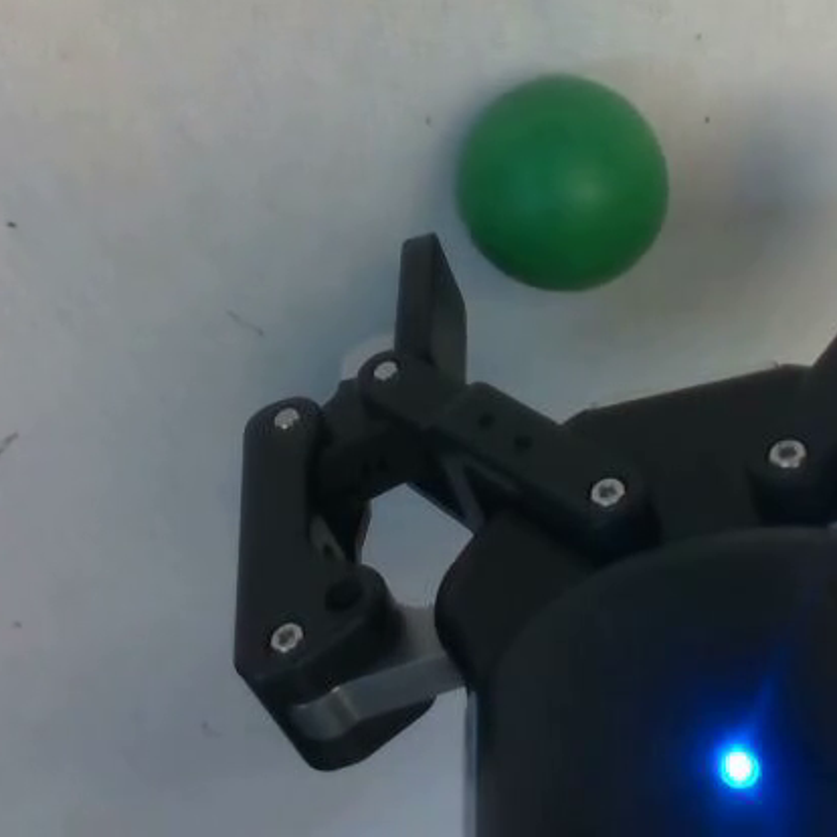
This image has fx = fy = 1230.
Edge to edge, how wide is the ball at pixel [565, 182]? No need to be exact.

Approximately 4 centimeters

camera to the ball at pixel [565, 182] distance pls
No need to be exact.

Approximately 24 centimeters

